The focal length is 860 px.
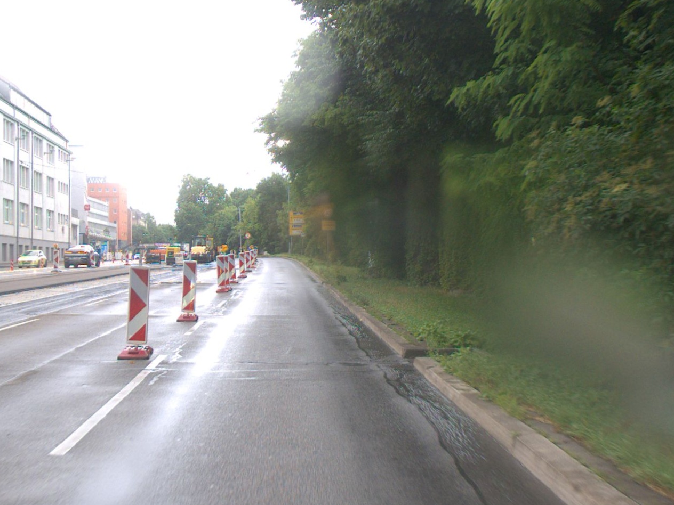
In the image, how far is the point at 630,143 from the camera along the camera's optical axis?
395 inches

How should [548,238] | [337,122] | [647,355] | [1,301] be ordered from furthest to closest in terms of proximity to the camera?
[337,122]
[1,301]
[548,238]
[647,355]

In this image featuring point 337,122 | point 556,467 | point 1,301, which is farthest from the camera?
point 337,122

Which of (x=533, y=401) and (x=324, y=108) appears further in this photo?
(x=324, y=108)

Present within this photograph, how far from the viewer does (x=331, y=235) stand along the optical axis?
65801 millimetres

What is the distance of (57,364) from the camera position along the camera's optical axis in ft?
38.6

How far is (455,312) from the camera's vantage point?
19.1m

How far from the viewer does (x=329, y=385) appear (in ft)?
32.7

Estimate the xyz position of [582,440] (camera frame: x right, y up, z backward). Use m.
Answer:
(1.86, -1.36, -6.59)

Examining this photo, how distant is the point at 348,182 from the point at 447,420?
32752 millimetres

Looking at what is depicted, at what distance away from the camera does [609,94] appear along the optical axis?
1203cm

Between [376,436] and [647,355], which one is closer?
[376,436]

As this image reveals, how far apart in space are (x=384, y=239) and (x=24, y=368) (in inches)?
907

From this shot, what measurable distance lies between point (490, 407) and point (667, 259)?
2.58m

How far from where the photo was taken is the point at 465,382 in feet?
30.7

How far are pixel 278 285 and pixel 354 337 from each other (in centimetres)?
1952

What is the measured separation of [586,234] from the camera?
9800mm

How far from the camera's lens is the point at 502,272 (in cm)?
2130

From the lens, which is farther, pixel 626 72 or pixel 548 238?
pixel 626 72

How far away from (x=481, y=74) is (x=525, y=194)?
9.10 ft

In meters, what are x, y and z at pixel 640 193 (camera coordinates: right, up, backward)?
(3.13, 0.59, -9.02)

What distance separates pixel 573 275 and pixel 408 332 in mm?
4900

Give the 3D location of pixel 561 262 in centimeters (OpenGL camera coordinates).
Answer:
(271, -11, -1055)
